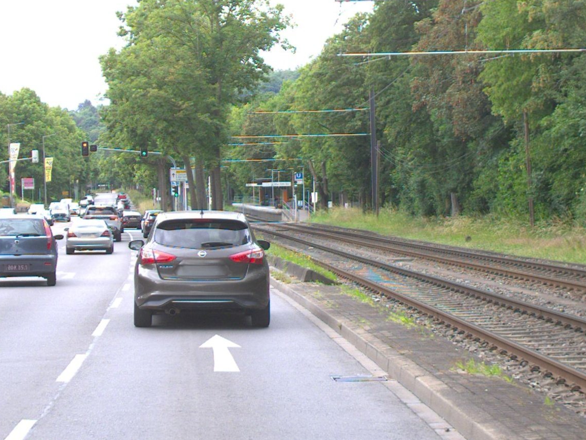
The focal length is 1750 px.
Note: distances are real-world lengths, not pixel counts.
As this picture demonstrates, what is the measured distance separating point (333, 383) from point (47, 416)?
3.45m

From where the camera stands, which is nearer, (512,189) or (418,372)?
(418,372)

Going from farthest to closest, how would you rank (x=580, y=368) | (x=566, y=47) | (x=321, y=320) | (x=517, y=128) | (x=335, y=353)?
(x=517, y=128) → (x=566, y=47) → (x=321, y=320) → (x=335, y=353) → (x=580, y=368)

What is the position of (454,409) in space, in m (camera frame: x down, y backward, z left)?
(1.38, -12.91, -1.18)

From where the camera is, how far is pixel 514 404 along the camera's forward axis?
41.4 ft

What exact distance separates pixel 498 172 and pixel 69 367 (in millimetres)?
58599

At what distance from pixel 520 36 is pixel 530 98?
3.06m

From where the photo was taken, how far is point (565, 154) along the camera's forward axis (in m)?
61.6

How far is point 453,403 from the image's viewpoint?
509 inches

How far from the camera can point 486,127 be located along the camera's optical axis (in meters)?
72.4

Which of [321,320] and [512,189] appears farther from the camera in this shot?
[512,189]

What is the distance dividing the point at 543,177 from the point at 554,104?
5406 millimetres

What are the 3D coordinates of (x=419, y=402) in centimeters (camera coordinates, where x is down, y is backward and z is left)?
(146, -1413, -102)

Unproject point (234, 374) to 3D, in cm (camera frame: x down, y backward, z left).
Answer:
(144, -1638, 55)

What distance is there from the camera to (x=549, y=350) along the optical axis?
20675 millimetres

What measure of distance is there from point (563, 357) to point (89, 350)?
5349mm

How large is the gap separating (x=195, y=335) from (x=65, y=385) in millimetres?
5951

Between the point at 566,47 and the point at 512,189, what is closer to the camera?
the point at 566,47

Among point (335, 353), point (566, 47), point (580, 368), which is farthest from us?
point (566, 47)

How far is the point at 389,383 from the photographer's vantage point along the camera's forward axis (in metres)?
15.8

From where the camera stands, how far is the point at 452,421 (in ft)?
42.4

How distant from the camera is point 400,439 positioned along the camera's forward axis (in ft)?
38.3

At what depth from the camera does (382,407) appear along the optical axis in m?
13.7
